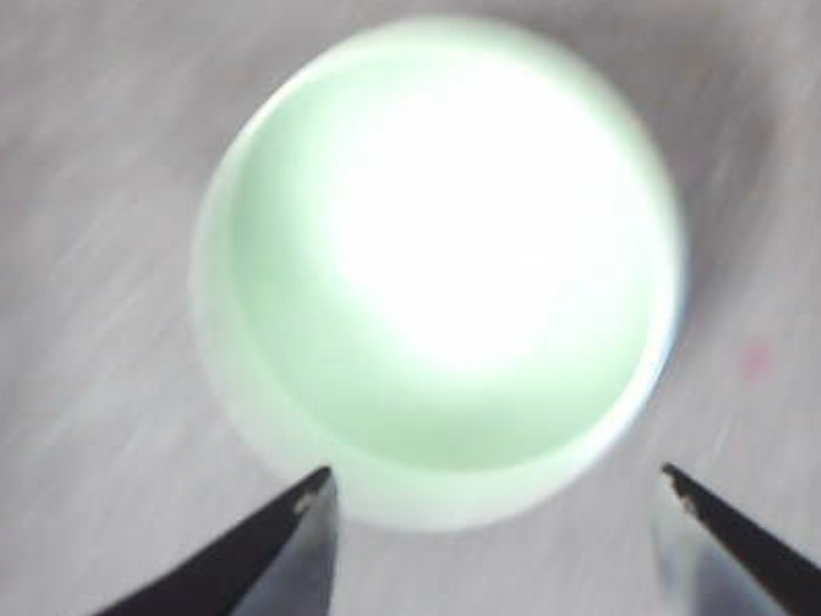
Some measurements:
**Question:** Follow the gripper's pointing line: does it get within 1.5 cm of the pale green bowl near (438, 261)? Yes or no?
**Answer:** no

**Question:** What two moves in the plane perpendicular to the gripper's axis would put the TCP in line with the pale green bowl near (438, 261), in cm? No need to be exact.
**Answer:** left: 2 cm and down: 3 cm

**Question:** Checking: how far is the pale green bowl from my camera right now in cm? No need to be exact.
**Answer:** 32 cm

